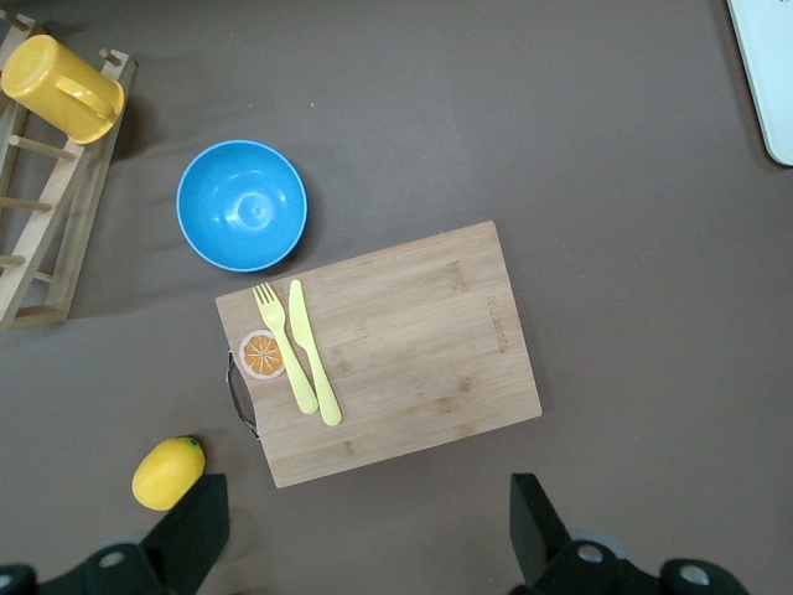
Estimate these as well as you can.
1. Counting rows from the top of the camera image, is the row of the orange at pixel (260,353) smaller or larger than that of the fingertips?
Smaller
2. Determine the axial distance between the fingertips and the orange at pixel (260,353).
37.7 centimetres
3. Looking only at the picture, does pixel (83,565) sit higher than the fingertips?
No
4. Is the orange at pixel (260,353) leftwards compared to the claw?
Yes
